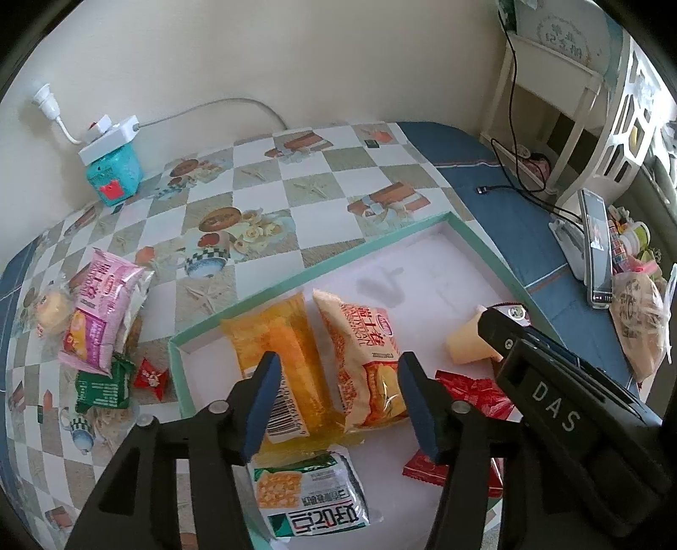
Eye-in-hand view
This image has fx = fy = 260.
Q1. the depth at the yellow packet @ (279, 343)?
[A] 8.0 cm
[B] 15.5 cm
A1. [B] 15.5 cm

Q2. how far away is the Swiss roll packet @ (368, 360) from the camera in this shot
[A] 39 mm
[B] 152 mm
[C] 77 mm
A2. [B] 152 mm

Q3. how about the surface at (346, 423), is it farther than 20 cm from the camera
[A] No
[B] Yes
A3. [A] No

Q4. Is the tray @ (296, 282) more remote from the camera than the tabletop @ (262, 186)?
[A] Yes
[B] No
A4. [B] No

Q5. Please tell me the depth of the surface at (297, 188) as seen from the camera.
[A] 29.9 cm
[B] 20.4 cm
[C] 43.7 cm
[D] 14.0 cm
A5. [A] 29.9 cm

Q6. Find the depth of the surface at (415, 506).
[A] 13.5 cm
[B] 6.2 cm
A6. [A] 13.5 cm

